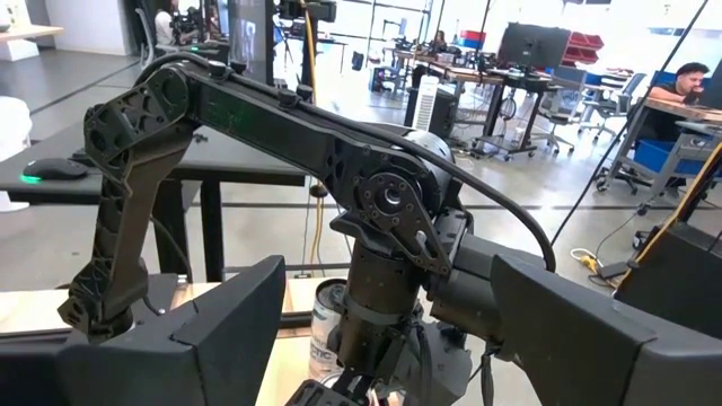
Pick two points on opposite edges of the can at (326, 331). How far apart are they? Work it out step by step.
Actual size ≈ 12.2 cm
Endpoints: (324, 377), (329, 280)
Size in pixels = √((329 - 324)² + (377 - 280)²) = 97 px
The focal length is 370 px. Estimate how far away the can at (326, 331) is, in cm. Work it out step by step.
Depth = focal length · actual size / size in pixels = 370 · 12.2 / 97 = 46.5 cm
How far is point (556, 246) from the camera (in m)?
2.742
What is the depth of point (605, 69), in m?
4.632
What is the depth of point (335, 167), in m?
0.243
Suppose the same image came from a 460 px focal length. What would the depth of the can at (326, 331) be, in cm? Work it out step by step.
Depth = focal length · actual size / size in pixels = 460 · 12.2 / 97 = 57.9 cm
